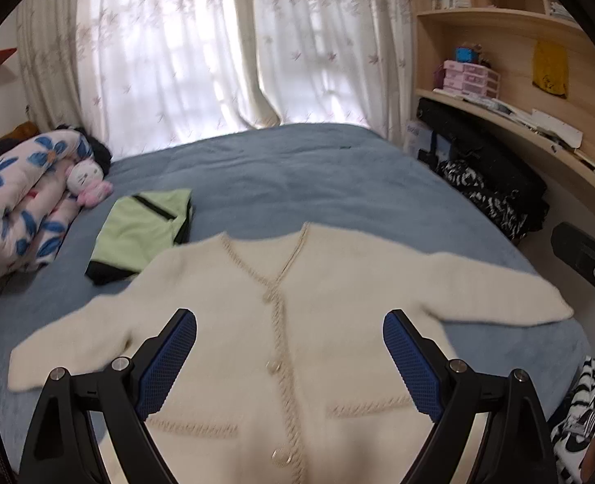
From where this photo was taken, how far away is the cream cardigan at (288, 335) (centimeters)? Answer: Roughly 36.0 cm from the viewpoint.
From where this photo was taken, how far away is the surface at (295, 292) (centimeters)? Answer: Roughly 43.0 cm from the viewpoint.
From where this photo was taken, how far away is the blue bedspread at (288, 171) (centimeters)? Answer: Roughly 80.1 cm from the viewpoint.
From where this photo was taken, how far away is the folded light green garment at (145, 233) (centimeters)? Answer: Roughly 52.7 cm from the viewpoint.
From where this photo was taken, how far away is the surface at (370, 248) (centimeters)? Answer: Roughly 51.0 cm from the viewpoint.
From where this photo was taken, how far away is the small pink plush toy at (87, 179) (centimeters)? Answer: Roughly 69.4 cm from the viewpoint.
